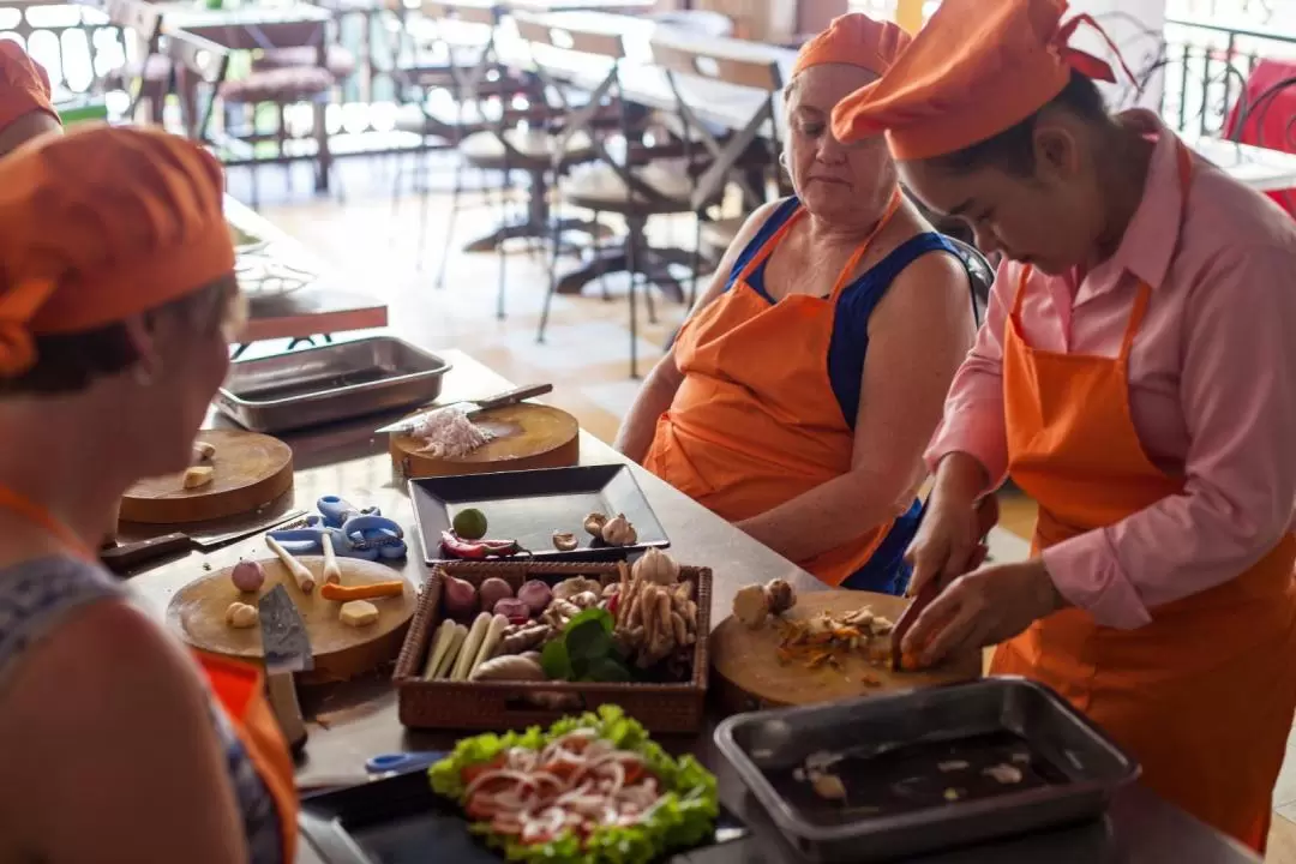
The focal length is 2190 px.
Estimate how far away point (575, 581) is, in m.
2.483
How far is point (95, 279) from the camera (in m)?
1.753
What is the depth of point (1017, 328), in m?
2.598
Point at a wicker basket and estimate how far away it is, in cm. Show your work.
Location: (540, 695)
Opposite edges: (399, 664), (707, 669)
Size in pixels = sqrt((707 - 399)^2 + (669 - 664)^2) = 308 px
Actual size ≈ 32.2 cm
Distance from the camera = focal length * actual size / size in pixels = 2190 * 32.2 / 308 = 229.0 cm
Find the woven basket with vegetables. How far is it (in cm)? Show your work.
Location: (557, 645)
Opposite edges: (397, 663), (708, 631)
Size in pixels = sqrt((708 - 397)^2 + (663 - 631)^2) = 313 px
Actual size ≈ 33.7 cm
Distance from the camera = focal length * actual size / size in pixels = 2190 * 33.7 / 313 = 235.8 cm
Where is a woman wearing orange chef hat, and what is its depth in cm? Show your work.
Location: (815, 345)
Opposite edges: (789, 555), (862, 15)
Size in pixels = sqrt((862 - 789)^2 + (555 - 15)^2) = 545 px
Actual size ≈ 75.9 cm
Distance from the camera = focal length * actual size / size in pixels = 2190 * 75.9 / 545 = 305.0 cm
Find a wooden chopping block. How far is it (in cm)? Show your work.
Location: (820, 684)
Opposite edges: (713, 664), (981, 655)
Size in pixels = sqrt((981 - 713)^2 + (664 - 655)^2) = 268 px
Actual size ≈ 28.6 cm
Distance from the camera = focal length * actual size / size in pixels = 2190 * 28.6 / 268 = 233.7 cm
